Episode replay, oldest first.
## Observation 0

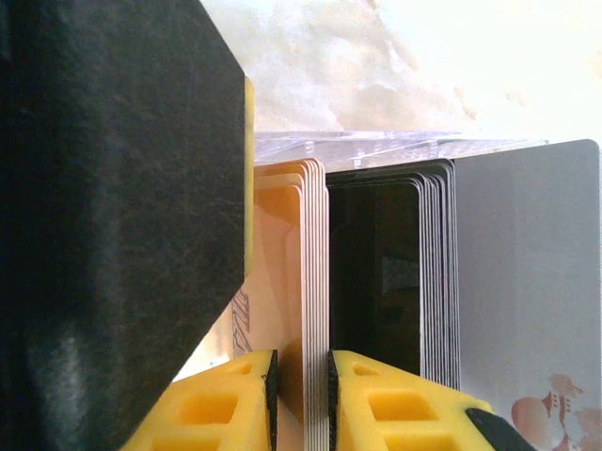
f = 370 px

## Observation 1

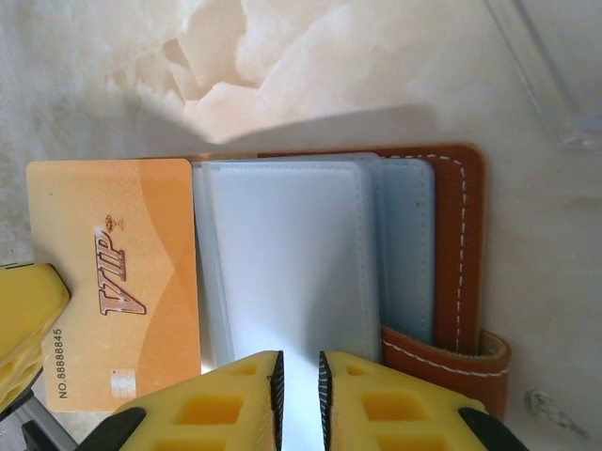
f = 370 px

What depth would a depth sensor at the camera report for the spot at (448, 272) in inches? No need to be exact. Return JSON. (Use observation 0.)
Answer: {"answer_in": 4}
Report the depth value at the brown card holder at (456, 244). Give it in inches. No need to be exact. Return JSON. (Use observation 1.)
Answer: {"answer_in": 3}
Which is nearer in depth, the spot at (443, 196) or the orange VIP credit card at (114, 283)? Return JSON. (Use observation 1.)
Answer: {"answer": "spot at (443, 196)"}
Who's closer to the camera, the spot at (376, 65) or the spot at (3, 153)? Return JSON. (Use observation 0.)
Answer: {"answer": "spot at (3, 153)"}
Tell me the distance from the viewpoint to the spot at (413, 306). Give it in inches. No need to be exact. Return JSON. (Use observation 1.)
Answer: {"answer_in": 3}
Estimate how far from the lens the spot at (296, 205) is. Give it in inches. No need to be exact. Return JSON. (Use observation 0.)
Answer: {"answer_in": 3}
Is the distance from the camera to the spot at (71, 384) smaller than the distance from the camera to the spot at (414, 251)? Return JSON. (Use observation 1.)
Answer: {"answer": false}
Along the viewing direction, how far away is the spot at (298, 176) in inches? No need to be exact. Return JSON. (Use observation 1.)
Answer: {"answer_in": 3}
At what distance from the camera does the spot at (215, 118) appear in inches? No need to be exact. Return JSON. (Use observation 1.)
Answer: {"answer_in": 5}
